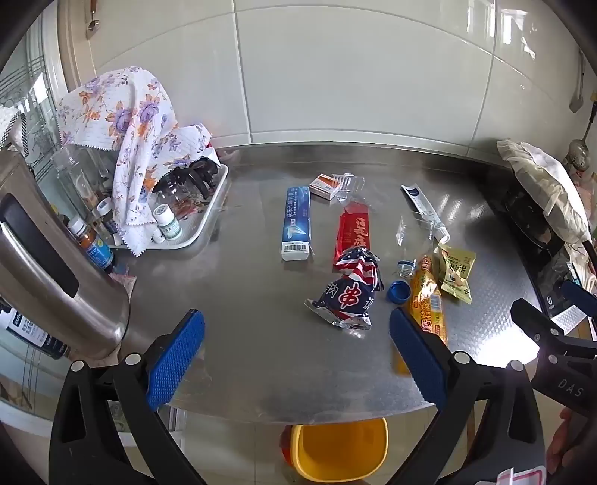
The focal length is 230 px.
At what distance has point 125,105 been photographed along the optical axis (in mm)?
254

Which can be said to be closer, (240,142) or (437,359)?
(437,359)

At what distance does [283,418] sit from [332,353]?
0.10 meters

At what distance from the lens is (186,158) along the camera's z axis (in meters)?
0.37

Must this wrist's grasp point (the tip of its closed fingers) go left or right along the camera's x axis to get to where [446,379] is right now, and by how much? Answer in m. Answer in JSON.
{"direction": "right", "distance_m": 0.051}

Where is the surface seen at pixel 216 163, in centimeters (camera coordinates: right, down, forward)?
(-17.9, -18.5, 47.1)

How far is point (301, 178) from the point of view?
47.2 centimetres

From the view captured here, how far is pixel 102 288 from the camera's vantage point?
0.788 feet

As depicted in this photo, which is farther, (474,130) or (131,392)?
(474,130)

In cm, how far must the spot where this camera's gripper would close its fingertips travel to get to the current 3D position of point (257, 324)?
16.7

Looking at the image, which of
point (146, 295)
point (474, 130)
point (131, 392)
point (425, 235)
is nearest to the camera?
point (131, 392)

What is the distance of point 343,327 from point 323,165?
371 mm

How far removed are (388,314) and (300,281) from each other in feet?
0.42

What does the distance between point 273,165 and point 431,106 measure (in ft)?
1.32

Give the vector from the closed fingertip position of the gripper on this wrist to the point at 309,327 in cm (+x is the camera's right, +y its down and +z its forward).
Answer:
(1.7, 6.7, 14.1)

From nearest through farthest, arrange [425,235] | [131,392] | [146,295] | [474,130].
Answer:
[131,392] < [146,295] < [425,235] < [474,130]

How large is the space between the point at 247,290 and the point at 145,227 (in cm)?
20.9

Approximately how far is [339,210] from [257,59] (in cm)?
34.2

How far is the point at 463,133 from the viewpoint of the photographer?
0.42 meters

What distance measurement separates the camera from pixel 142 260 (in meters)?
0.34

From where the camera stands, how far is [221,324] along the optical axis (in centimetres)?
27.7

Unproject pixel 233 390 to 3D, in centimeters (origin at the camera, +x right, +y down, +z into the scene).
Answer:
(-7.3, 16.9, 22.1)

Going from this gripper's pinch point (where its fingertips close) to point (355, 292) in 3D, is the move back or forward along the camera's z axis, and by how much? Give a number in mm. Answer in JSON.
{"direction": "forward", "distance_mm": 108}

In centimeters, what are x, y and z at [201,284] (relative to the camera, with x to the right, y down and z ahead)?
(-14.0, 5.8, 31.5)

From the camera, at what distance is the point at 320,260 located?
33.6cm

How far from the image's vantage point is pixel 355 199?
0.42 meters

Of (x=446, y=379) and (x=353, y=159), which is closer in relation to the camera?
(x=446, y=379)
